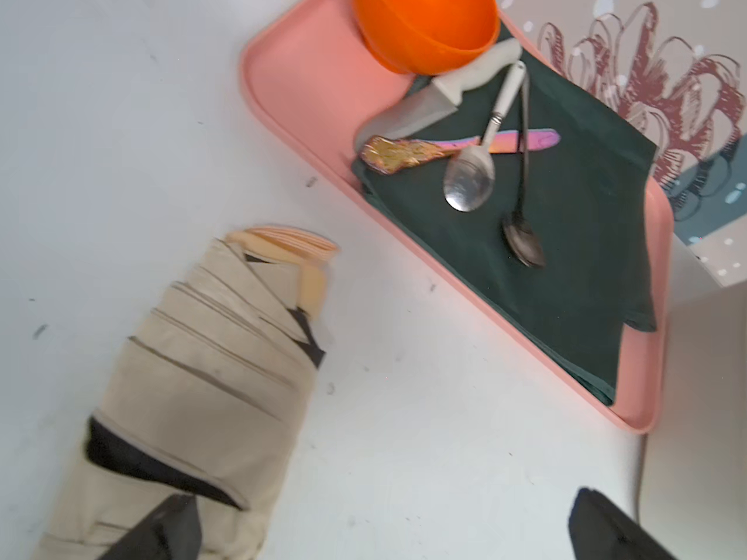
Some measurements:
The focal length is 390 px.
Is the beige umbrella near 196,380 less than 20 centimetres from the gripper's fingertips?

Yes.

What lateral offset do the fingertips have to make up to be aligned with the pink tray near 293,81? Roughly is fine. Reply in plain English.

Lining my fingers up with the pink tray near 293,81 takes a sideways move of 6 centimetres to the left.

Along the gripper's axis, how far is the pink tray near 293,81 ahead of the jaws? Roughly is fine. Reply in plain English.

Ignoring sideways offset, the pink tray near 293,81 is ahead of the fingertips along the approach axis by 22 centimetres.

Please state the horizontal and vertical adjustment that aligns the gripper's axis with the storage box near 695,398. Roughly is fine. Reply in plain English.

The alignment correction needed for the storage box near 695,398 in gripper coordinates is 23 centimetres to the right and 11 centimetres down.

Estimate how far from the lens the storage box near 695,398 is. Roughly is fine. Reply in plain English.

The camera depth at the storage box near 695,398 is 29 centimetres.

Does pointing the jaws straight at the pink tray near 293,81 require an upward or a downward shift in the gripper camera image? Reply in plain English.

The gripper, to aim squarely at the pink tray near 293,81, must move in the image up.

